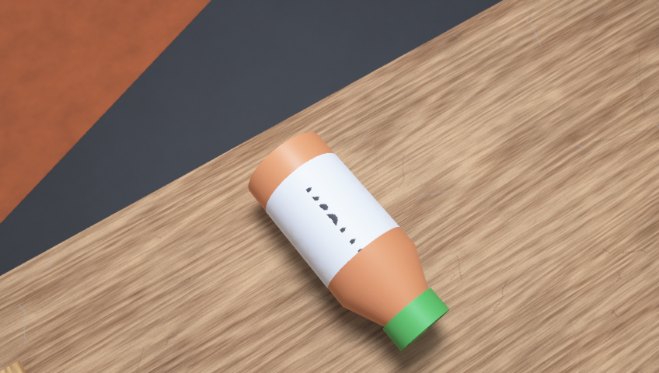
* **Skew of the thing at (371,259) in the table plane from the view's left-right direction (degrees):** 51°
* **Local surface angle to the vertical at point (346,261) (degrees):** 59°
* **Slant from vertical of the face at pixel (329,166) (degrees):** 58°
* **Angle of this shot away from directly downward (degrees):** 22°
